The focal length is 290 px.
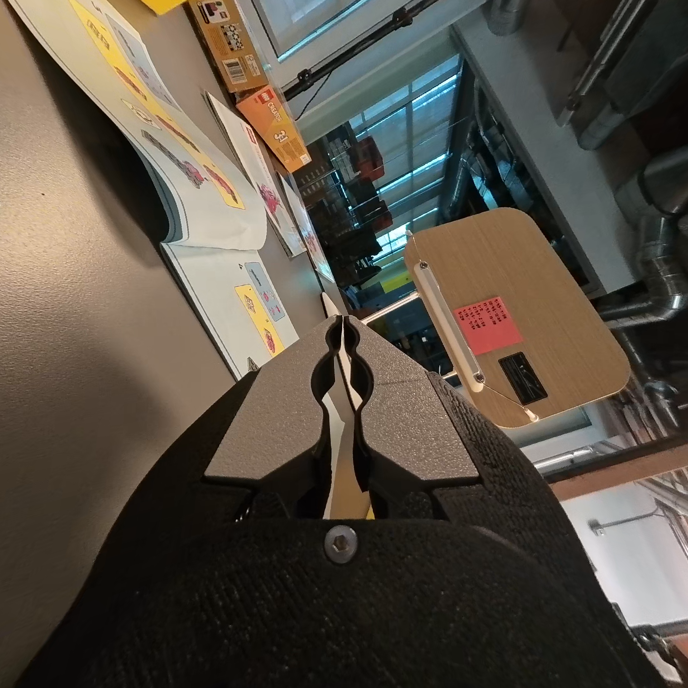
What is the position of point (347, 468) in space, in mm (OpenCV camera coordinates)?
(3, 118, 272)

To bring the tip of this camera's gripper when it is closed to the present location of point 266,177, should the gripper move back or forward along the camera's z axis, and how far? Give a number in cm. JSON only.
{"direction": "forward", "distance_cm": 27.4}

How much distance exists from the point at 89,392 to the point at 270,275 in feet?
0.700

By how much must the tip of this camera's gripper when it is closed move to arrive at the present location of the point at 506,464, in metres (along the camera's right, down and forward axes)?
(0.038, 0.042, -0.086)

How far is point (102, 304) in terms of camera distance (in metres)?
0.111

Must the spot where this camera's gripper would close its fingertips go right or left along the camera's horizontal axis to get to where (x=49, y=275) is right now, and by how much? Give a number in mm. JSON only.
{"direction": "left", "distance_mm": 99}

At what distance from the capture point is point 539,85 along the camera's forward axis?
2.569 meters

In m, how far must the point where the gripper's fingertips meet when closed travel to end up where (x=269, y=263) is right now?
0.181

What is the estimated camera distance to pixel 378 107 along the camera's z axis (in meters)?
3.803

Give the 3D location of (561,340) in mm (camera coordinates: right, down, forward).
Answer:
(320, -4, 425)

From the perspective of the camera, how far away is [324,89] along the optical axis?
2.933 metres

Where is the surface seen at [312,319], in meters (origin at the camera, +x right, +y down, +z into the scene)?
(-0.040, -0.031, 0.366)

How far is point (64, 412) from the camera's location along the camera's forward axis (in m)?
0.086

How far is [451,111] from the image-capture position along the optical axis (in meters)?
4.380

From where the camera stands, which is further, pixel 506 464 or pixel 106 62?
pixel 106 62

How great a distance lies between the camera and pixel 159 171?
0.141m

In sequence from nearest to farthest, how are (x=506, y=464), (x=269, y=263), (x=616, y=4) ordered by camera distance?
(x=506, y=464)
(x=269, y=263)
(x=616, y=4)

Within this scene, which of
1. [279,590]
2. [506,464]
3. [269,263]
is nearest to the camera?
[279,590]

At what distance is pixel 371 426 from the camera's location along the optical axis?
0.252 ft

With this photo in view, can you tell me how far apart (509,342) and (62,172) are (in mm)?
480

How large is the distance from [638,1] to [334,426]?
2972 mm

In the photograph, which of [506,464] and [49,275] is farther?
[49,275]

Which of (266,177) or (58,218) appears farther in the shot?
(266,177)

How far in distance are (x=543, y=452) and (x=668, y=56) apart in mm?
3604

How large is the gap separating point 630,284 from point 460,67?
345.6 centimetres

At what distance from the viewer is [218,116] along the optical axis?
0.325m

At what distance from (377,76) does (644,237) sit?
9.526 feet
